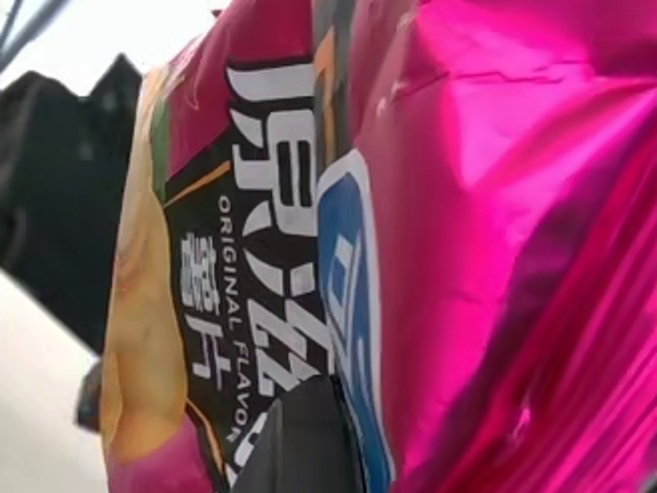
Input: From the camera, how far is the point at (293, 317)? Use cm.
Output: Around 11.1 centimeters.
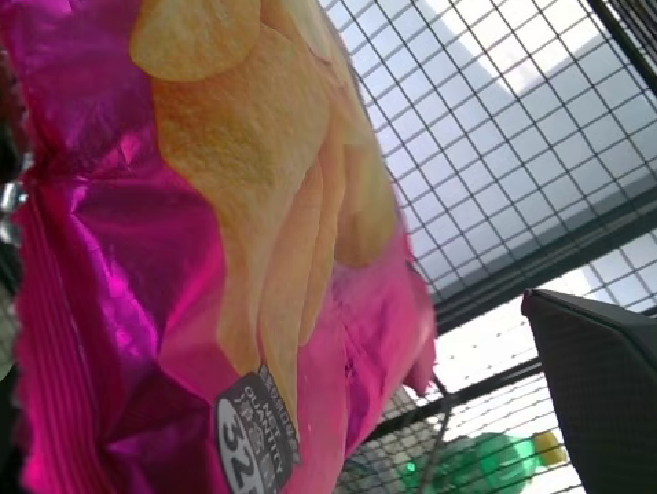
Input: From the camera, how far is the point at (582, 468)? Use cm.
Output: Around 8.9 centimeters.
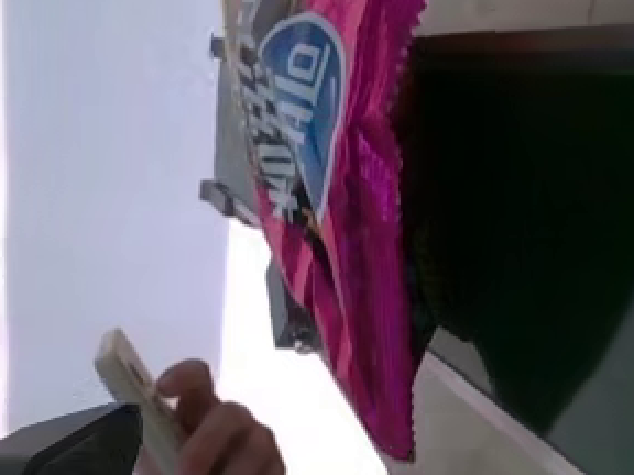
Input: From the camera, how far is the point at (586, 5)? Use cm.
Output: Around 32.1 centimeters.
